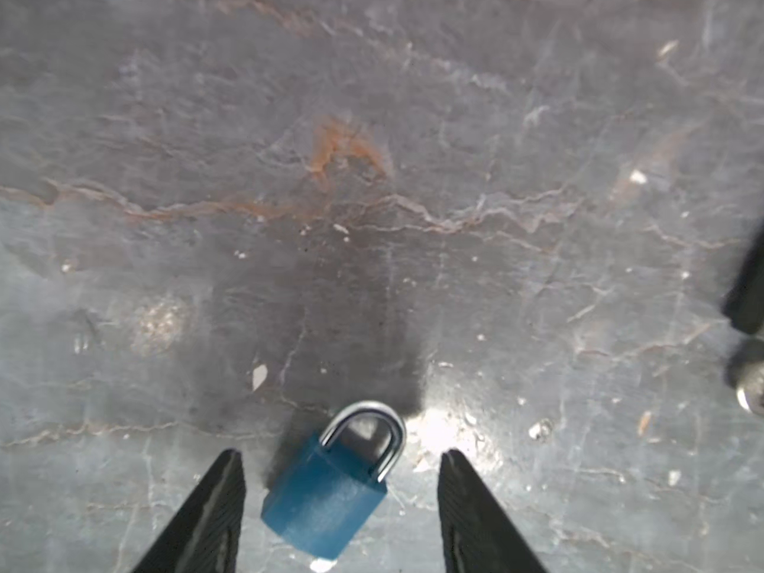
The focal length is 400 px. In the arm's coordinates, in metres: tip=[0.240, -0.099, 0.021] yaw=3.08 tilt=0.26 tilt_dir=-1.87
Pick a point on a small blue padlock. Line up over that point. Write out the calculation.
Small blue padlock: pixel (326, 497)
Going straight down, the gripper lands at: (332, 445)
Gap right in the picture ≈ -0.002 m
Gap up in the picture ≈ -0.011 m
Picture right, in the arm's axes = (cos(yaw), sin(yaw)) = (cos(3.08), sin(3.08)) = (-0.998, 0.062)
Picture up, in the arm's axes = (-sin(yaw), cos(yaw)) = (-0.062, -0.998)
Move = gap right × picture right + gap up × picture up = -0.002 × (-0.998, 0.062) + (-0.011) × (-0.062, -0.998) = (0.003, 0.011) m
Goal = tip + move = (0.240, -0.099) + (0.003, 0.011) = (0.243, -0.088) m
Length of the move = √(0.003² + 0.011²) = 0.011 m
Lined up before moving (within 0.02 m)? 0.011 < 0.02, so yes
